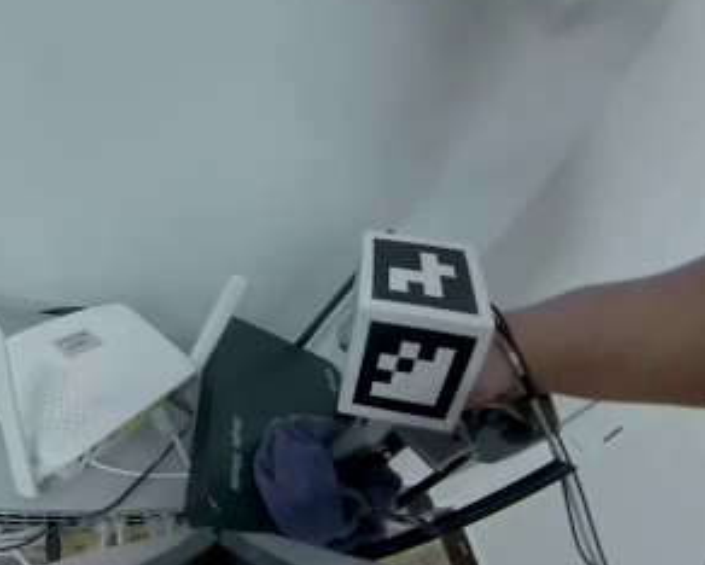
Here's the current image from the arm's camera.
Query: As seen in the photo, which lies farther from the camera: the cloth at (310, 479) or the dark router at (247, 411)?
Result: dark router
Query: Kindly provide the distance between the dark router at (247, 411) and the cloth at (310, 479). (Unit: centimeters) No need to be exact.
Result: 9
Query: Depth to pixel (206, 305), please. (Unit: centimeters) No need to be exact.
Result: 44
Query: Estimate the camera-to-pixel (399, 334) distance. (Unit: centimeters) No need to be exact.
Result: 17
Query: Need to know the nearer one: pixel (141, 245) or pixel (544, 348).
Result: pixel (544, 348)
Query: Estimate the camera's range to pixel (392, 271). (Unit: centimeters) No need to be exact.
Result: 19
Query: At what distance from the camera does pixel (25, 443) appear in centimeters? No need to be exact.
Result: 13
